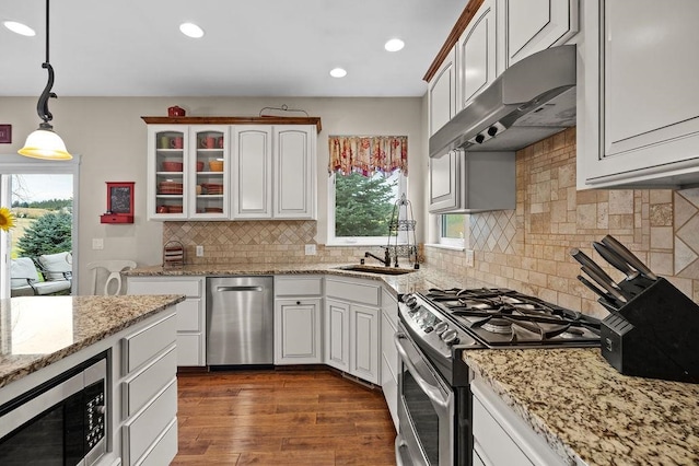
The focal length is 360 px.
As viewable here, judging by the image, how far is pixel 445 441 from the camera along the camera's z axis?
111 cm

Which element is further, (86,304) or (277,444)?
(277,444)

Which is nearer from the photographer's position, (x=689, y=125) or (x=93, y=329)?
(x=689, y=125)

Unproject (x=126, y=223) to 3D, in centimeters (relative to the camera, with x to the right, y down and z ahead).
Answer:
(-231, -10, 376)

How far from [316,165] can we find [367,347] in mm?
1856

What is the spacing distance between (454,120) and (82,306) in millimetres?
1799

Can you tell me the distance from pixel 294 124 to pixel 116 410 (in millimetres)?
2731

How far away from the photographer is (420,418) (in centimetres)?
144

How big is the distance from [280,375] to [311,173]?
183 centimetres

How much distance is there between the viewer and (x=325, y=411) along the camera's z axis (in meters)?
2.44

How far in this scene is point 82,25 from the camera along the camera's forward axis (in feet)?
8.34

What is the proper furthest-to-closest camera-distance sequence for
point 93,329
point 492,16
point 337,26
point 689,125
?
point 337,26, point 492,16, point 93,329, point 689,125

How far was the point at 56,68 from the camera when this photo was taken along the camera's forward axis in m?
3.15

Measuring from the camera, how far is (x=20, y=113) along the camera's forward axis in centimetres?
374

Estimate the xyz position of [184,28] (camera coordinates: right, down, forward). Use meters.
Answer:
(-1.16, -1.44, 2.55)

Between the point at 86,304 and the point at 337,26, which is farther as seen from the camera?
the point at 337,26

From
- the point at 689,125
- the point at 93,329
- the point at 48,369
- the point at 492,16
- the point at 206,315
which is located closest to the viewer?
the point at 689,125

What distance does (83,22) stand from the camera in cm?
250

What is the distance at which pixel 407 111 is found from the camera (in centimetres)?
383

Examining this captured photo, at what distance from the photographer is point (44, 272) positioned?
3.94 m

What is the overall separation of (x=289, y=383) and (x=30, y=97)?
392cm

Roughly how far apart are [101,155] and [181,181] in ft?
3.36

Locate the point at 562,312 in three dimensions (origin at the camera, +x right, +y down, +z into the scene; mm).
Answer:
(842, 313, 1435)
